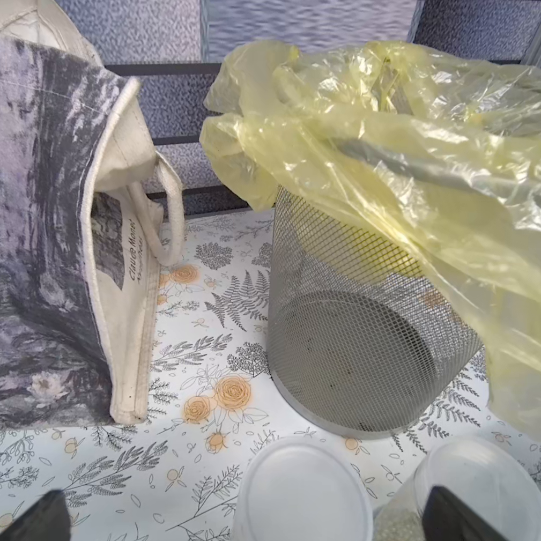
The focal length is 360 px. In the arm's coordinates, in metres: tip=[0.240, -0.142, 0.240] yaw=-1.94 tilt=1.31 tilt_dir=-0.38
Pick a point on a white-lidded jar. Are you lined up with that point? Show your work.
White-lidded jar: pixel (302, 520)
Where the gripper would land if lowered straight down: below the image
Error right in the image ~ 0.027 m
Error up in the image ~ 0.014 m
Image right, in the arm's axes = (cos(yaw), sin(yaw)) = (cos(-1.94), sin(-1.94)) = (-0.361, -0.933)
Image up, in the arm's axes = (-sin(yaw), cos(yaw)) = (0.933, -0.361)
Move = error right * image right + error up * image up = 0.027 * (-0.361, -0.933) + 0.014 * (0.933, -0.361) = (0.003, -0.030) m
Target = tip + move = (0.240, -0.142) + (0.003, -0.030) = (0.243, -0.172) m
Distance to move = sqrt(0.003**2 + (-0.030)**2) = 0.030 m
Lined up (within 0.02 m)? 0.030 >= 0.02, so no
